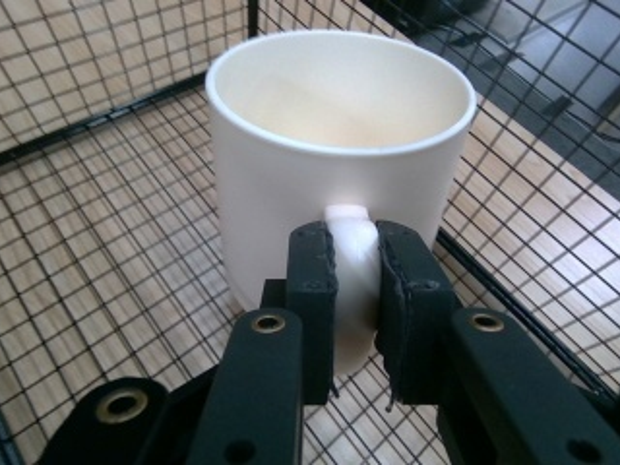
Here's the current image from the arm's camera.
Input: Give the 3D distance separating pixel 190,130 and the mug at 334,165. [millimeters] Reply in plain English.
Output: ~176 mm
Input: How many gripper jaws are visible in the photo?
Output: There are two gripper jaws visible.
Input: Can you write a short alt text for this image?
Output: A black robotic gripper holds a white mug by its handle inside a black wire mesh basket.
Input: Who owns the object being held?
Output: The photo can't show who owns it, so I can't tell.
